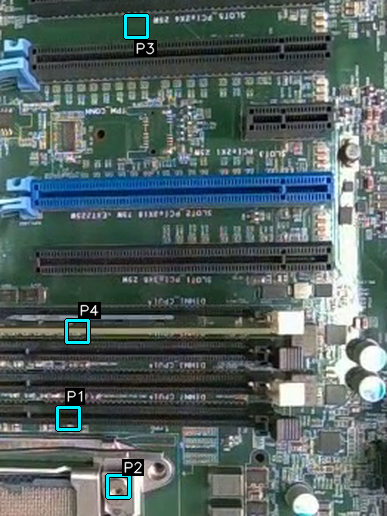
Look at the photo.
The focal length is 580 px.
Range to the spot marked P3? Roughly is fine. 185mm.
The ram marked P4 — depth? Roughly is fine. 179mm.
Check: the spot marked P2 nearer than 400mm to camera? Yes.
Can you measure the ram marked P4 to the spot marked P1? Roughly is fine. 28mm.
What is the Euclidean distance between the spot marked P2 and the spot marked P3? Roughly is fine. 145mm.
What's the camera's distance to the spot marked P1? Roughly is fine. 180mm.
